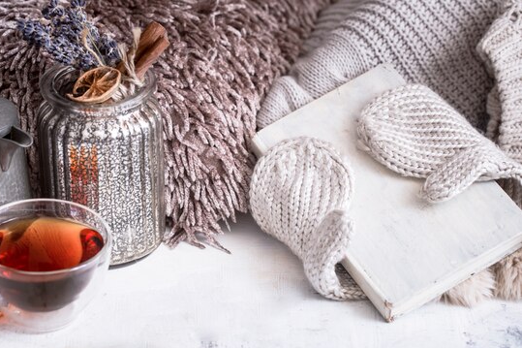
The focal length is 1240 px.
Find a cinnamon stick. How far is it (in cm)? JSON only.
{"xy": [148, 48], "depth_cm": 95.8}
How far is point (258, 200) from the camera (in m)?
1.03
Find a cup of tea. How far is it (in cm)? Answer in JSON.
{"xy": [34, 261], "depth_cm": 91.9}
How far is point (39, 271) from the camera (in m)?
0.91
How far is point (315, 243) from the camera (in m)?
0.97
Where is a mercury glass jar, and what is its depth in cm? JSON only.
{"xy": [106, 159], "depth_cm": 96.6}
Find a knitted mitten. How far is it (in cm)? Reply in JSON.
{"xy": [308, 209], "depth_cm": 100.6}
